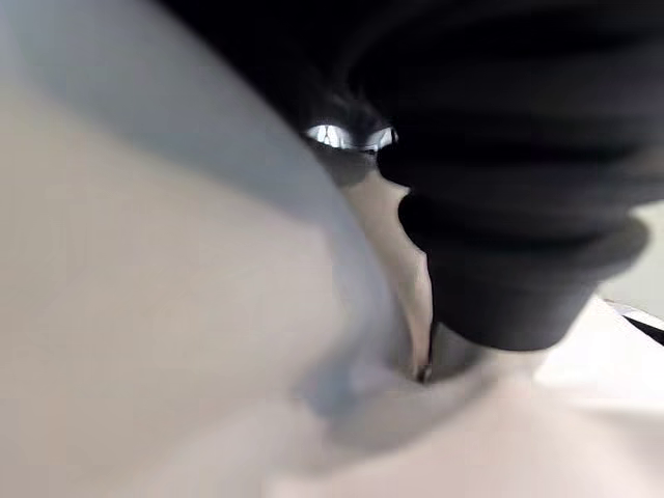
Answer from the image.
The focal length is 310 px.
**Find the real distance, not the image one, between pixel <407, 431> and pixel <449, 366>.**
1.1 inches

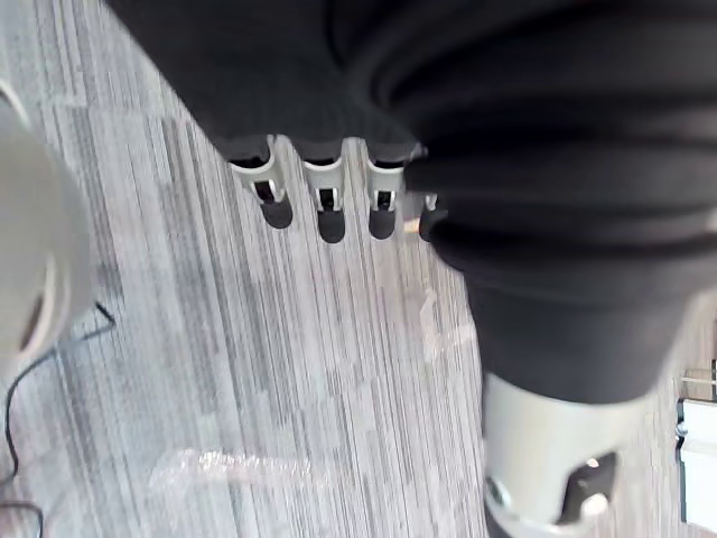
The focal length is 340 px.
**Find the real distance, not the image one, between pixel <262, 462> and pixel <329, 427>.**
5.6 inches

